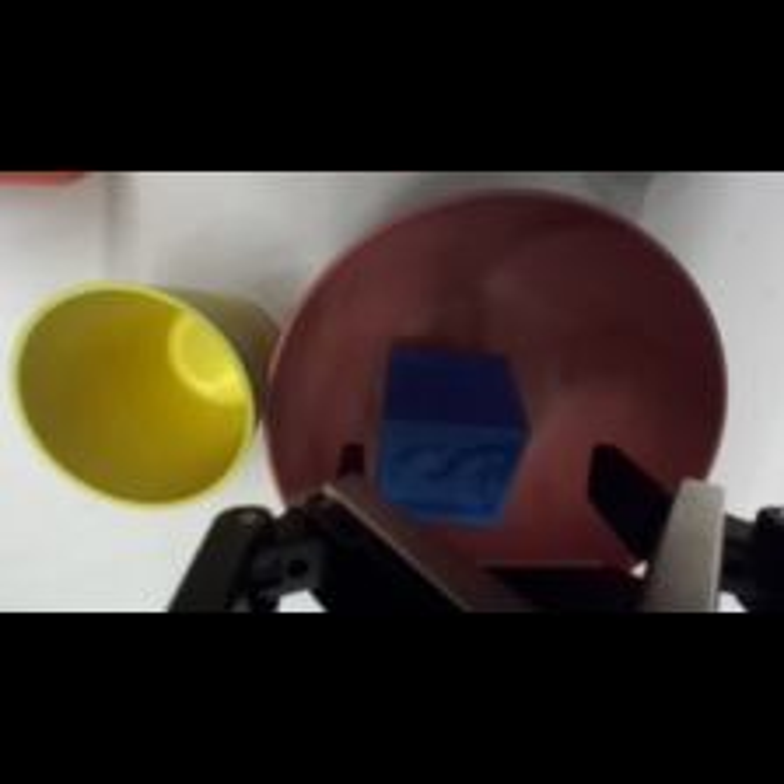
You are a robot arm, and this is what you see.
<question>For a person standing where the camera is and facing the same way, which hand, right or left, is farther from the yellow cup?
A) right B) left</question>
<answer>A</answer>
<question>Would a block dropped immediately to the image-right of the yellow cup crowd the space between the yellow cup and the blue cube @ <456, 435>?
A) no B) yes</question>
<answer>B</answer>
